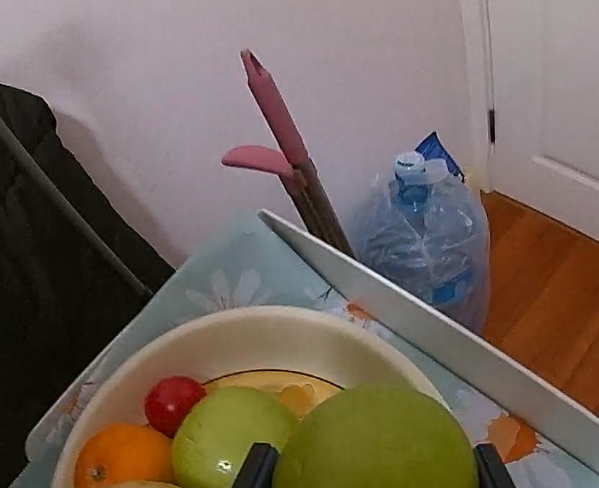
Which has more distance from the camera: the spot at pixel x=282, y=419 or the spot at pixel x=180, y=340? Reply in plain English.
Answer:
My answer is the spot at pixel x=180, y=340.
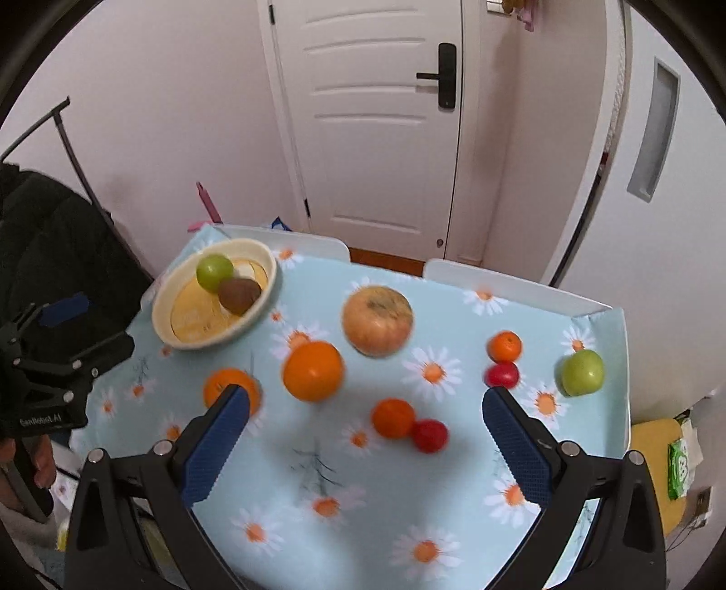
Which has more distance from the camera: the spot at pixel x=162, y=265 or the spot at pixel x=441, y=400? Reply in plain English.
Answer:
My answer is the spot at pixel x=162, y=265.
